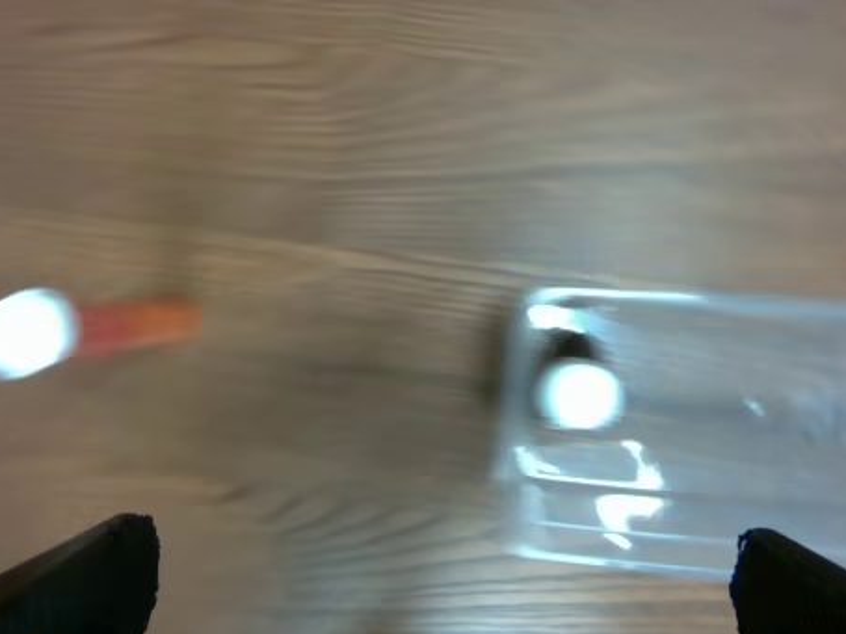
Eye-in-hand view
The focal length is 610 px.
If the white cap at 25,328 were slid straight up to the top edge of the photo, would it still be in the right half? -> no
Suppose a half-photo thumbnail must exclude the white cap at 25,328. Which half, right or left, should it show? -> right
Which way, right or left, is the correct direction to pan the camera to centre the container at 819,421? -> right
